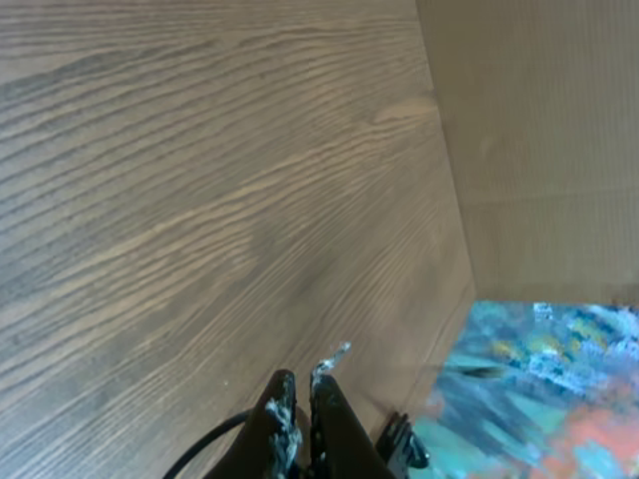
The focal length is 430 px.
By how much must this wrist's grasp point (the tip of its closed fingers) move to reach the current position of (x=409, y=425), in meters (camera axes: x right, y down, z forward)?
(0.122, 0.212, 0.479)

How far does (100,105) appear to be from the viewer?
281 millimetres

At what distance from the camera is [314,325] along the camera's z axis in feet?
1.489

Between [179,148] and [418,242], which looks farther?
[418,242]

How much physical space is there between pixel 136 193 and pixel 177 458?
0.638 feet

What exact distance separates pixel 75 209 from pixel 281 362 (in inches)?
9.06

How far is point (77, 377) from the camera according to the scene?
260 millimetres

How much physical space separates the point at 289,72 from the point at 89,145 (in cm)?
23.4

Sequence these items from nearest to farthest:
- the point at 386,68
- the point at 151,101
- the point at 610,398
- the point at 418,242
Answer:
the point at 151,101 → the point at 386,68 → the point at 418,242 → the point at 610,398

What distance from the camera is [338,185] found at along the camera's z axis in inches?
19.95

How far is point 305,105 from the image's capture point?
0.462 meters

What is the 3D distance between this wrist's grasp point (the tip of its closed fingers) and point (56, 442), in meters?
0.231

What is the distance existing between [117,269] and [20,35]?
149mm

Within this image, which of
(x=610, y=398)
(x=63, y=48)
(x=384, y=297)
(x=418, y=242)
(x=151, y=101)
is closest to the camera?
(x=63, y=48)

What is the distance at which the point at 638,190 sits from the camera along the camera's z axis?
687mm

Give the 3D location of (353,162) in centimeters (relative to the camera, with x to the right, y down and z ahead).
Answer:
(4.1, -9.4, 53.5)

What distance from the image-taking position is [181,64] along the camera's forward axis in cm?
33.5

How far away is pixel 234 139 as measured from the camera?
1.237 feet

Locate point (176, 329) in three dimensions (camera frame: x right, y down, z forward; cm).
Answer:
(-10.6, 6.7, 31.9)

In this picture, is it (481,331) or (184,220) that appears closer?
(184,220)

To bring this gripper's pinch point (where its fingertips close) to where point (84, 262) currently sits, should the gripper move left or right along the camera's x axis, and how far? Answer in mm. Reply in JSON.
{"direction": "left", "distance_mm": 145}

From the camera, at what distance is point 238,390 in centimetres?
36.4

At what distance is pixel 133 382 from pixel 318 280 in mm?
222

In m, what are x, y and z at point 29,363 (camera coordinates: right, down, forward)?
(-0.164, 0.070, 0.239)

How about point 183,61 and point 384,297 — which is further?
point 384,297

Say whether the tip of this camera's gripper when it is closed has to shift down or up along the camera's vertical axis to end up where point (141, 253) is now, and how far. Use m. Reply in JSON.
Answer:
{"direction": "up", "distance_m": 0.024}

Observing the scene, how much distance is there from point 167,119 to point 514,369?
0.916m
